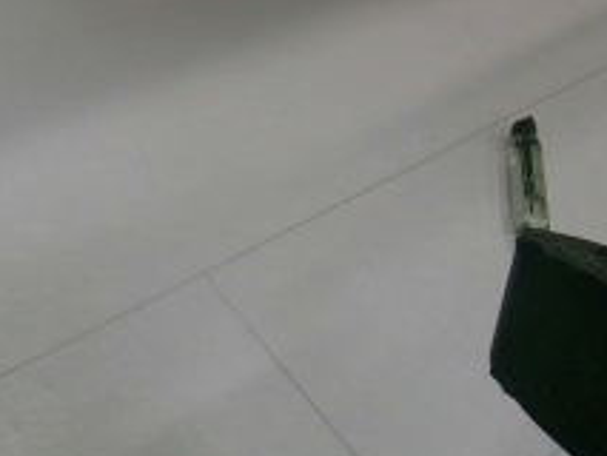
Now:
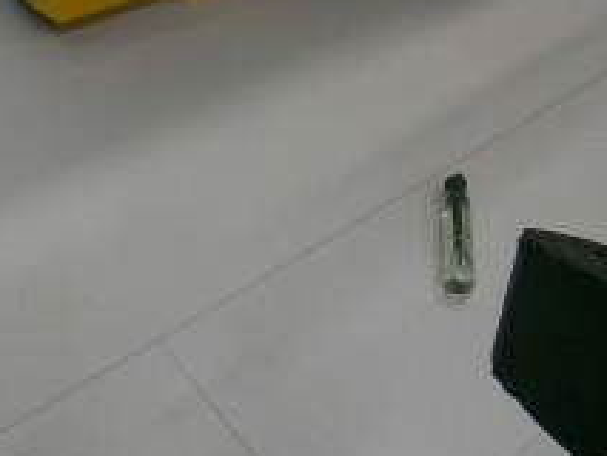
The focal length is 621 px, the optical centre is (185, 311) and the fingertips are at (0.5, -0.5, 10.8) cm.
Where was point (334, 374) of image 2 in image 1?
[397, 319]
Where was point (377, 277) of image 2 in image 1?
[441, 221]
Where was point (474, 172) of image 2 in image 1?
[543, 119]
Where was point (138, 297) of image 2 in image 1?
[179, 229]
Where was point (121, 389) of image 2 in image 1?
[161, 323]
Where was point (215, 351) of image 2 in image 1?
[265, 289]
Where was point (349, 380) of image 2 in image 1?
[412, 325]
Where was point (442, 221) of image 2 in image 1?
[510, 168]
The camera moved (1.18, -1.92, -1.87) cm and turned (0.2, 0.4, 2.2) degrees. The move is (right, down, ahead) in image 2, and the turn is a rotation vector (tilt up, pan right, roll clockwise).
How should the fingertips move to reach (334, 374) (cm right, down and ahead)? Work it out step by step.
Same point in image 1: (397, 319)
Lens distortion: small
Corrected for the turn = (397, 319) rotated by (-0.2, -0.4, -2.2) degrees = (392, 313)
Parallax in y = 313 - 374 = -61 px
Pixels from centre = 313 - 311 = 2 px
Depth = (focal length × move down - pixels from centre × move ahead) / parallax = (621 × (-1.92) - 2 × (-1.87)) / (-61) = (-1192.32 - (-3.74)) / (-61) = -1188.58 / (-61) = 19.5 cm
Right of the camera = (x - centre x) × depth / focal length = (334 - 185) × 19.5 / 621 = 4.7 cm
Down from the camera = (y - centre y) × depth / focal length = (374 - 311) × 19.5 / 621 = 2.0 cm
Offset = (right, down, depth) - fingertips = (4.7, 2.0, 19.5) - (0.5, -0.5, 10.8) = (4.2, 2.5, 8.7) cm
Would closing now pinch that exact spot? no
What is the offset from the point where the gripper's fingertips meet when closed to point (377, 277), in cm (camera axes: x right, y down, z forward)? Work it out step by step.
Same point in image 1: (441, 221)
Lens distortion: small
Corrected for the turn = (441, 221) rotated by (-0.2, -0.4, -2.2) degrees = (432, 214)
Parallax in y = 214 - 277 = -63 px
Pixels from centre = 214 - 311 = -97 px
Depth = (focal length × move down - pixels from centre × move ahead) / parallax = (621 × (-1.92) - (-97) × (-1.87)) / (-63) = (-1192.32 - 181.39) / (-63) = -1373.71 / (-63) = 21.8 cm
Right of the camera = (x - centre x) × depth / focal length = (377 - 185) × 21.8 / 621 = 6.7 cm
Down from the camera = (y - centre y) × depth / focal length = (277 - 311) × 21.8 / 621 = -1.2 cm
Offset = (right, down, depth) - fingertips = (6.7, -1.2, 21.8) - (0.5, -0.5, 10.8) = (6.2, -0.7, 11.0) cm
Would closing now pinch that exact spot? no
